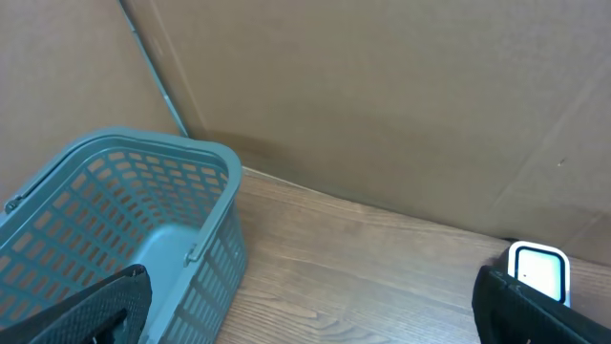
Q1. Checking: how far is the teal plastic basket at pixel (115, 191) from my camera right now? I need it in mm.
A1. About 562 millimetres from the camera.

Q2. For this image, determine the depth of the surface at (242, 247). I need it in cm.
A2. 54.3 centimetres, roughly.

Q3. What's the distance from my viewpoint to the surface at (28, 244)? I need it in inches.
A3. It's 17.2 inches away.

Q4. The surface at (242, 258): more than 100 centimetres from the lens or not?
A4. No

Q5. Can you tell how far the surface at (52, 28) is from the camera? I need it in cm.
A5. The camera is 50.7 centimetres from the surface at (52, 28).

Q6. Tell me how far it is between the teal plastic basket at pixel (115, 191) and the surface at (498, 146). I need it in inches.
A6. The distance is about 25.9 inches.

